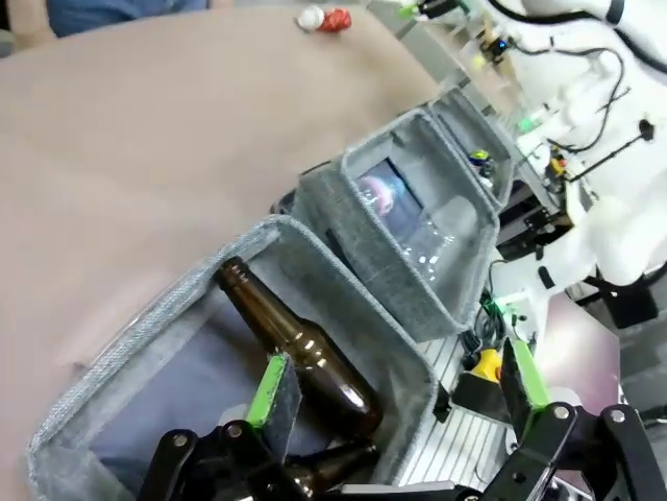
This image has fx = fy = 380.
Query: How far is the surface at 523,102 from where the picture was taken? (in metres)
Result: Close to 1.927 metres.
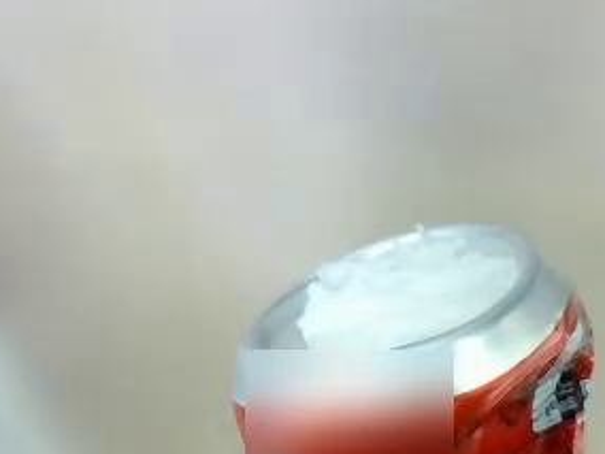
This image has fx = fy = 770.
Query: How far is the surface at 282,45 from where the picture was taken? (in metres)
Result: Close to 0.254 metres.
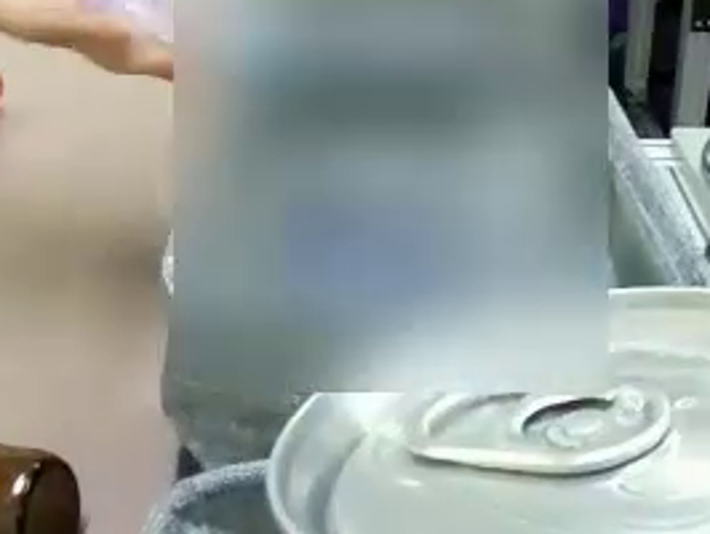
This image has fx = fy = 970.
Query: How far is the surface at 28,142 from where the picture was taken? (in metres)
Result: Close to 0.746 metres.
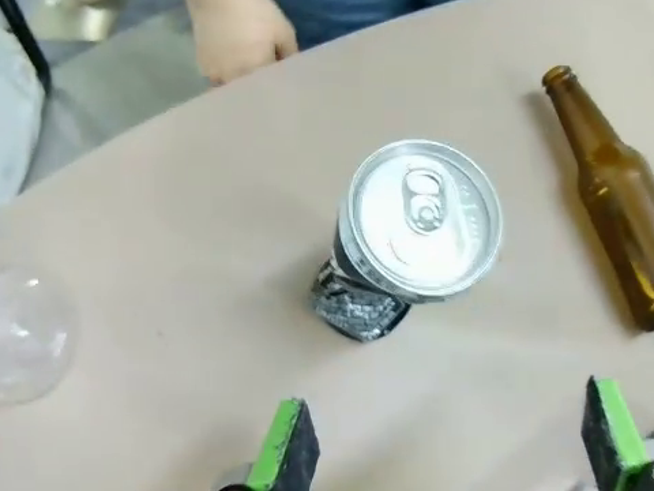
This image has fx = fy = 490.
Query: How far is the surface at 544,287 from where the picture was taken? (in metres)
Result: Close to 0.290 metres.
